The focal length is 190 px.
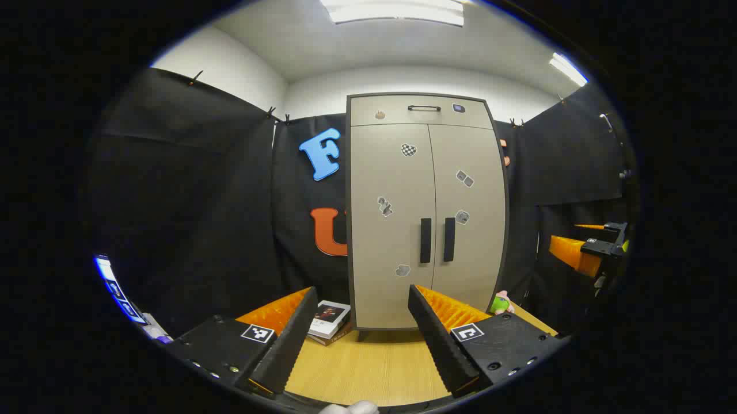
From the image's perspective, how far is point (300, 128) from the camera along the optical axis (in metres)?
1.09

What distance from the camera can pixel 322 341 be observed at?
565 millimetres

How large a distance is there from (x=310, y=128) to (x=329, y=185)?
48.0 cm

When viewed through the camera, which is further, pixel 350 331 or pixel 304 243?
pixel 304 243

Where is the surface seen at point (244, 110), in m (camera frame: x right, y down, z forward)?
(-0.689, -0.647, 0.731)

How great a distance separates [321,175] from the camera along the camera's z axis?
3.553 feet

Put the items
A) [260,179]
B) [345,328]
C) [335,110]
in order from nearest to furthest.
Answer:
[345,328]
[260,179]
[335,110]

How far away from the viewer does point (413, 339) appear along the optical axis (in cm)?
59.9

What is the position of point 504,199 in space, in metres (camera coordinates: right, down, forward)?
(0.451, -0.038, 0.477)

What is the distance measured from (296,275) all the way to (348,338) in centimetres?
62.0

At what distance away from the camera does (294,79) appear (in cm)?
144.9

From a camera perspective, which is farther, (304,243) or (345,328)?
(304,243)

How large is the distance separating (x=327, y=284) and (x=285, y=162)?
94.0 cm

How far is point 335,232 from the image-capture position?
108.0 centimetres

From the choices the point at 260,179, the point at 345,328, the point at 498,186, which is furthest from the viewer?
the point at 260,179

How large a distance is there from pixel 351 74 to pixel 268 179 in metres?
1.48

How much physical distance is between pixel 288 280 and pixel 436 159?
46.64 inches

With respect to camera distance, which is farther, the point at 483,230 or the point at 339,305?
the point at 339,305

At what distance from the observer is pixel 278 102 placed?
4.631ft

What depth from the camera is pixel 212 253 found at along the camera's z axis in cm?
62.3

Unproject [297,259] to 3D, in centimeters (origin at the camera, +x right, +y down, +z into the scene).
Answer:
(-43.1, 35.6, 108.5)

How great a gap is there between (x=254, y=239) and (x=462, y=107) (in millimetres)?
1219

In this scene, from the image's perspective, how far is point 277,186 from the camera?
1077 mm
